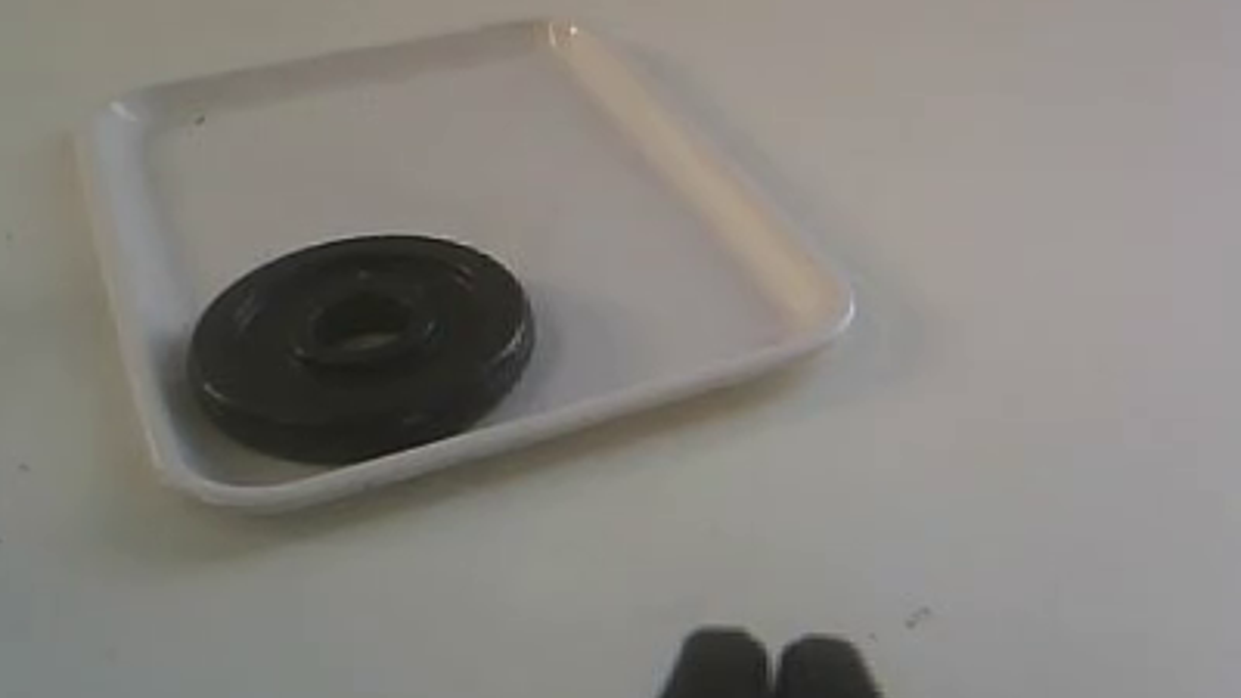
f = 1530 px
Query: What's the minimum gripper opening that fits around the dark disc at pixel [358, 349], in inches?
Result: Roughly 3.6 in.
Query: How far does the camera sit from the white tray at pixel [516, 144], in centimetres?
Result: It's about 55.1 cm away.
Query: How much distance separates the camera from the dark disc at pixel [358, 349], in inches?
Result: Roughly 16.6 in from the viewpoint.
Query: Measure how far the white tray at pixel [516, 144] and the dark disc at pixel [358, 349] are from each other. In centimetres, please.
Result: About 15.1 cm.
